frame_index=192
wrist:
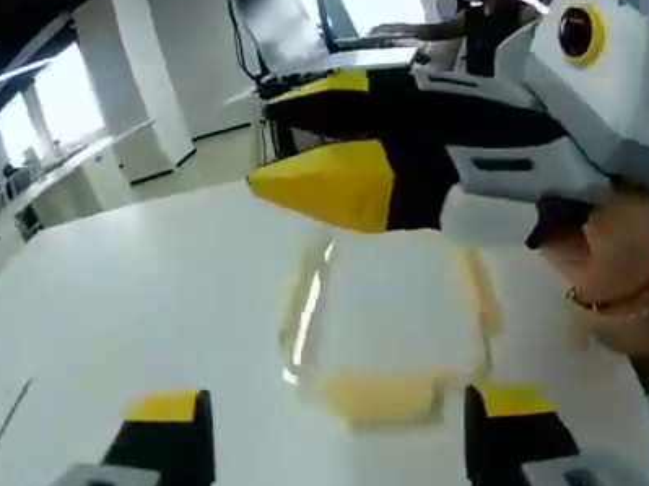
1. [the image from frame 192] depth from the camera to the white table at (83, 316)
The white table at (83, 316) sits about 35.6 cm away.
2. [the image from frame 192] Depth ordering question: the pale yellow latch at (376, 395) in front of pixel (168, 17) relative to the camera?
Yes.
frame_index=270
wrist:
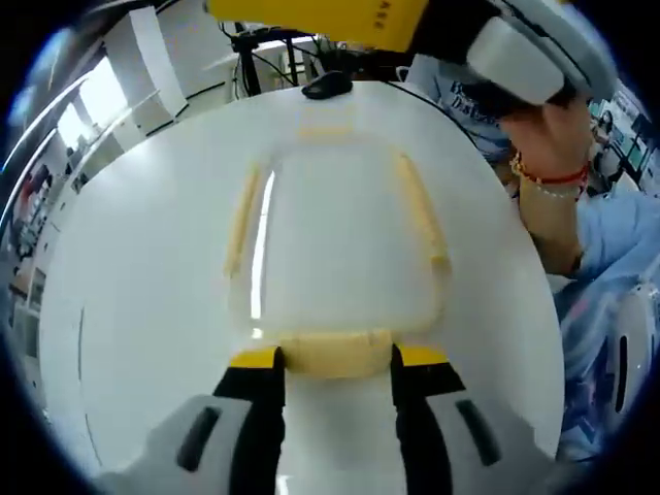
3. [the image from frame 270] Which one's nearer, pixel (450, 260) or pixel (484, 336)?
Pixel (484, 336) is the nearer one.
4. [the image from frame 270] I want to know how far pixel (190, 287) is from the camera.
15.0 cm from the camera.
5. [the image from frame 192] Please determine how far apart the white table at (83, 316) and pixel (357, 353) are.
Somewhere around 35.7 cm.
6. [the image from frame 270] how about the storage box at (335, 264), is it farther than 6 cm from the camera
Yes.
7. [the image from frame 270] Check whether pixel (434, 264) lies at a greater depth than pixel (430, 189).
No.
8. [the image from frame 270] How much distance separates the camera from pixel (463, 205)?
Somewhere near 17.0 cm.
